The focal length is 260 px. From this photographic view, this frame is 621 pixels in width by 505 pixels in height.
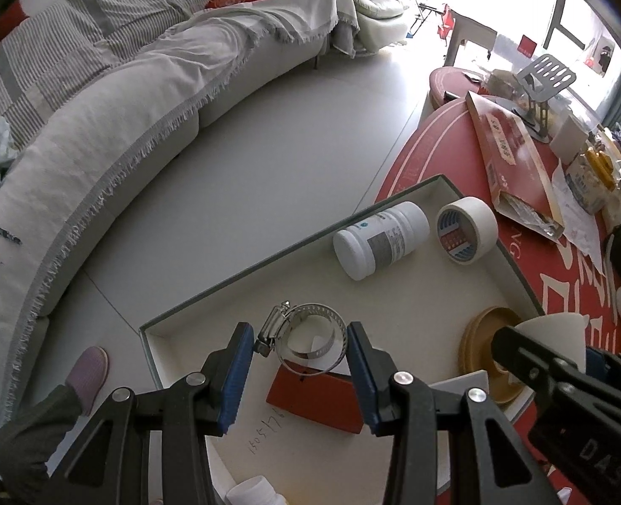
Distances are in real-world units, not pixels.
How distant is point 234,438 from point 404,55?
2306 mm

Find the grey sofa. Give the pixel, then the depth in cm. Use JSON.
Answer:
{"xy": [107, 116], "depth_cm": 40.0}

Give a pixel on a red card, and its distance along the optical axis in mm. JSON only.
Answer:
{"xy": [318, 398], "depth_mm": 150}

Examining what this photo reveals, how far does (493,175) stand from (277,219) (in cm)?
61.3

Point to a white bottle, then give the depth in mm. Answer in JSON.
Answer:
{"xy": [379, 244], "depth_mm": 174}

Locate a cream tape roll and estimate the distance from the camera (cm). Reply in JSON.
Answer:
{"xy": [467, 230], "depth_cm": 18.6}

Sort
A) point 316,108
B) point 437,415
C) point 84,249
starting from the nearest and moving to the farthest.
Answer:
point 437,415, point 84,249, point 316,108

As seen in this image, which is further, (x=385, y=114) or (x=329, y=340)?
(x=385, y=114)

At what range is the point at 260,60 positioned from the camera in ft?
2.39

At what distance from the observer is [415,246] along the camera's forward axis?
18.7 centimetres

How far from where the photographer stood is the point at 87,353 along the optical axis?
50.1 centimetres

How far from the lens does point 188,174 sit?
0.85 metres

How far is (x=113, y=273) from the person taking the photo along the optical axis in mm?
669

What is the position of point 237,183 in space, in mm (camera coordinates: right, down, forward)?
(-245, -235, 831)

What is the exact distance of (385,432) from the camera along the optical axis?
0.206ft

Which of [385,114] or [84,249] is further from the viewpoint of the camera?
[385,114]

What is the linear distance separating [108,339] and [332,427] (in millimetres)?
767

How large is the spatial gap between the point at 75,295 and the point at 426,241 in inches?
40.49

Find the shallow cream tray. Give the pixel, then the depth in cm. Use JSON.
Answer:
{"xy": [347, 467], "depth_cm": 13.5}

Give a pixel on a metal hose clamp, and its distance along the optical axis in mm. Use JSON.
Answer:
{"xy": [305, 339], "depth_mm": 173}

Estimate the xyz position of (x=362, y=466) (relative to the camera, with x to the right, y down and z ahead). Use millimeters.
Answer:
(39, 150, 135)

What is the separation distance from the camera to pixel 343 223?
0.619ft

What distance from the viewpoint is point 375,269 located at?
18.2 cm
